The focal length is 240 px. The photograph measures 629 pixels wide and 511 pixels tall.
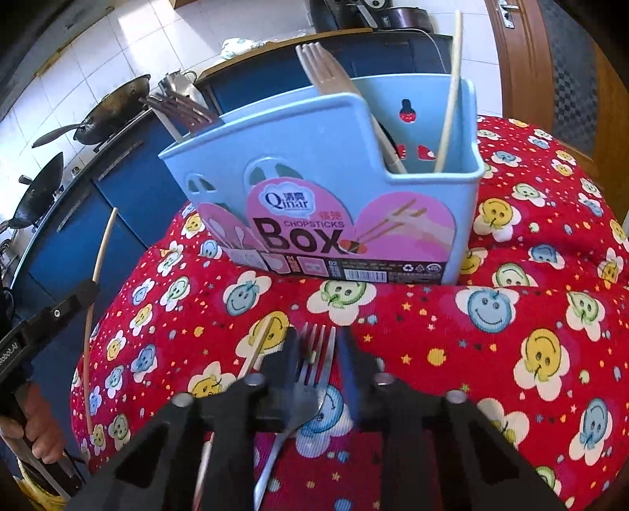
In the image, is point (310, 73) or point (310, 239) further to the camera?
point (310, 239)

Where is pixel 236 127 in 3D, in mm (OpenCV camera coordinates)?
(-35, -64, 88)

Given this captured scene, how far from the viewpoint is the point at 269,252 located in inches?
6.23

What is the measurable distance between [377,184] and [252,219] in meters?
0.076

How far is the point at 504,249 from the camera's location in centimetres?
13.9

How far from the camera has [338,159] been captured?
89mm

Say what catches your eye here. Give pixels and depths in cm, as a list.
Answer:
- fork (311, 377): 11.7 cm

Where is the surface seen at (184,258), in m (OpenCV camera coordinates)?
(-0.142, -0.016, 0.234)

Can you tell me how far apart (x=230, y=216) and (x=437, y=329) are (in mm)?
136

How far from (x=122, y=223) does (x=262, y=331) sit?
618mm

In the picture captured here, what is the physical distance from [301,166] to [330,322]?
0.277ft

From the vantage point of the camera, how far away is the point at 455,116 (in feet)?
0.302

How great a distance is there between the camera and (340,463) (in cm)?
8.4

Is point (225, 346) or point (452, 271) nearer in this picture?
point (452, 271)

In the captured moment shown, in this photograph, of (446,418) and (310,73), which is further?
(310,73)

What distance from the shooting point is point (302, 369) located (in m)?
0.121

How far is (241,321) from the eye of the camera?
0.157 meters

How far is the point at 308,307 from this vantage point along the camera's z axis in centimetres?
14.6
